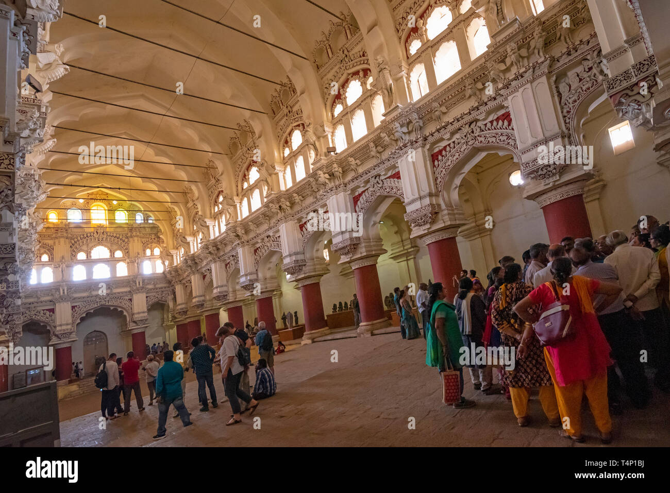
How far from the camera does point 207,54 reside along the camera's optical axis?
14133 mm

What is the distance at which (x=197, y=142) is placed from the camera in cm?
1805

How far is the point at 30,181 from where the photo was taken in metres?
9.23

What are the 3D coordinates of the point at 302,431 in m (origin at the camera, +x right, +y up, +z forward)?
(-0.36, -2.08, 4.26)

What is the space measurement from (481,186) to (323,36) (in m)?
7.36

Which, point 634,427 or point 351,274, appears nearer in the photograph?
point 634,427

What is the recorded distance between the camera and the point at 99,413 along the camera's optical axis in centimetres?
866

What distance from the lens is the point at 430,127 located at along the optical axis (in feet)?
31.6

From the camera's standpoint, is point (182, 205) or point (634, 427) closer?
point (634, 427)

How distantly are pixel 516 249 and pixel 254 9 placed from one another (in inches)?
443

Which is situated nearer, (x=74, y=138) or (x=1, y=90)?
(x=1, y=90)

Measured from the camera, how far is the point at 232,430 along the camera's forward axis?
4887mm

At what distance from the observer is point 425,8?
9.84 m

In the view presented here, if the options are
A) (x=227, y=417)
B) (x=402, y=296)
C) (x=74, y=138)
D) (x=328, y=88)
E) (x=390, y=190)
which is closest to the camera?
(x=227, y=417)

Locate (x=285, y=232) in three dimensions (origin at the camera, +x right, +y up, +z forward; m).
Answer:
(-1.92, 0.54, 14.59)

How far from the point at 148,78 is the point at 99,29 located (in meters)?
3.32

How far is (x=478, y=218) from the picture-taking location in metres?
12.9

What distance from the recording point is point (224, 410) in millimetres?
6098

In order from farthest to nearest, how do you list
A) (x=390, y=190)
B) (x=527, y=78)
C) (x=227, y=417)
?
1. (x=390, y=190)
2. (x=527, y=78)
3. (x=227, y=417)

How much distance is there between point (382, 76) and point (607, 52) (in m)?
5.82

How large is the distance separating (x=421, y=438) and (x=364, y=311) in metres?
8.44

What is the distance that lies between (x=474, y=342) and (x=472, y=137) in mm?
5828

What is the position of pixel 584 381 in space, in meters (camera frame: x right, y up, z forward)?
(1.81, -0.98, 2.74)
